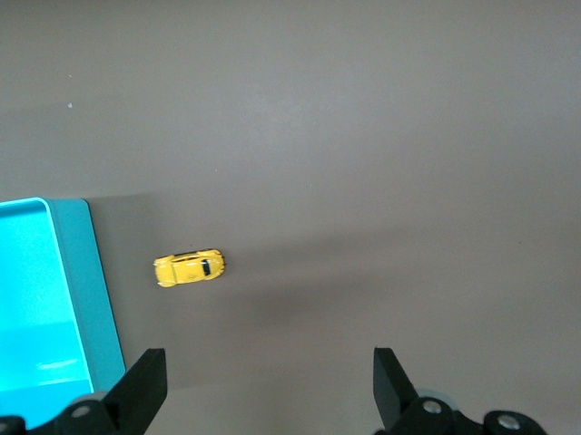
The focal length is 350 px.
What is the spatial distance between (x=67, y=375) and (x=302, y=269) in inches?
17.35

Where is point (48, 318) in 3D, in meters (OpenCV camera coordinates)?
(-0.405, 0.161, 0.576)

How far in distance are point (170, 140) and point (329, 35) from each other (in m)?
0.28

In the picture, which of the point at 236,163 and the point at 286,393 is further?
the point at 286,393

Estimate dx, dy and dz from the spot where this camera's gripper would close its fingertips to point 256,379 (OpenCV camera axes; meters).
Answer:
(-0.052, 0.206, 0.430)

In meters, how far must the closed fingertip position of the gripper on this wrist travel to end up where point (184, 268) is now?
0.39

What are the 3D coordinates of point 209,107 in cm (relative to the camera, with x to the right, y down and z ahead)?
(-12.6, -17.1, 52.5)

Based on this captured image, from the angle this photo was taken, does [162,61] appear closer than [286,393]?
Yes

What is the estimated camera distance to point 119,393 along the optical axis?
0.377 ft

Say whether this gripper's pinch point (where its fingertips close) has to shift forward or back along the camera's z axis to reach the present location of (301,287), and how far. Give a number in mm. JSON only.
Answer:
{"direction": "forward", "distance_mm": 405}

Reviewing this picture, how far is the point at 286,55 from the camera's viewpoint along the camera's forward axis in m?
0.51

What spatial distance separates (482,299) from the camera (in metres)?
0.57

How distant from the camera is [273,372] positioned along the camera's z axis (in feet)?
1.94

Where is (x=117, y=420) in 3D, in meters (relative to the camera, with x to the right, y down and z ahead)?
(-0.057, 0.064, 0.112)

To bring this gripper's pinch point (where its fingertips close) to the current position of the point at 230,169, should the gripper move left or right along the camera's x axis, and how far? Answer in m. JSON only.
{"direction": "left", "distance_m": 0.087}

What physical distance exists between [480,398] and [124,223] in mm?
664

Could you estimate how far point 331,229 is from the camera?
1.819 feet

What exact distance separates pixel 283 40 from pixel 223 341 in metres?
0.48

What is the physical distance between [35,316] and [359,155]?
0.59 m

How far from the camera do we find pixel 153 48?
1.680ft

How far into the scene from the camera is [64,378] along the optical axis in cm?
59.4

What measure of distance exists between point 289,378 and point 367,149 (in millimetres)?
398

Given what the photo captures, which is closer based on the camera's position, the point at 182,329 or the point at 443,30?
the point at 443,30

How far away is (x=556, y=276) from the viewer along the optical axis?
56.8 cm

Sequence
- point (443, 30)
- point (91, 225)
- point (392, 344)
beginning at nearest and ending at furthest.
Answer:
point (443, 30) < point (91, 225) < point (392, 344)

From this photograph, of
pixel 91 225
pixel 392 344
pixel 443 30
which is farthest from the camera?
pixel 392 344

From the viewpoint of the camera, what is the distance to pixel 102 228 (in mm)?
554
